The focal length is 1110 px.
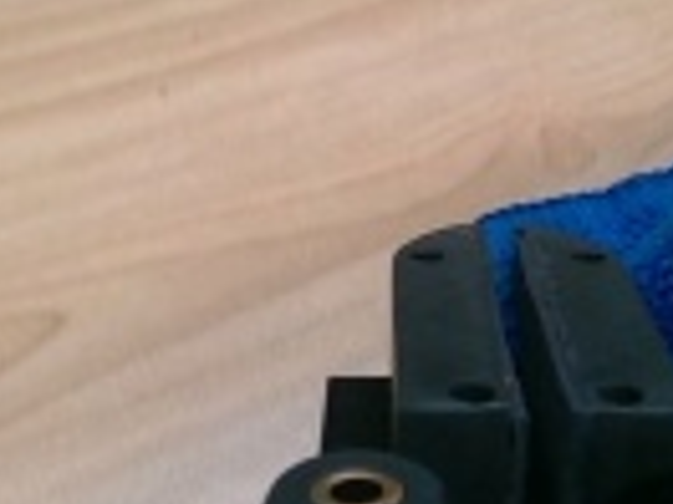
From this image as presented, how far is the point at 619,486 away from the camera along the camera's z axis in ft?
0.250

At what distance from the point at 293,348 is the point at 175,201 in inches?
1.53

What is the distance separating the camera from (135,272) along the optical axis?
19.5 centimetres

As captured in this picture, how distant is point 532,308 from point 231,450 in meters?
0.092

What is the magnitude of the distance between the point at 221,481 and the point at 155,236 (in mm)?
50

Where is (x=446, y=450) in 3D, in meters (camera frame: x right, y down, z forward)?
(0.008, 0.014, 0.077)

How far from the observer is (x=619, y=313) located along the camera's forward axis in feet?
0.296

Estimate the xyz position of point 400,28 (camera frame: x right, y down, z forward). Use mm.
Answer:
(14, -50, 246)

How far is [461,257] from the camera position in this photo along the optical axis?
103 mm

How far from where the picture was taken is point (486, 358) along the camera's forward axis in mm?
83

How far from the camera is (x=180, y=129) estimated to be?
21.8cm

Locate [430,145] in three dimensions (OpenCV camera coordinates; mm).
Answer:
(19, -21, 223)

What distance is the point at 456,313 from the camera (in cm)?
9.0

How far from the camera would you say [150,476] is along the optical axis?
0.170 m

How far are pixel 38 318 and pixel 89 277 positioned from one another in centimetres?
1.2

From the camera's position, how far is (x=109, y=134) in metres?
0.216
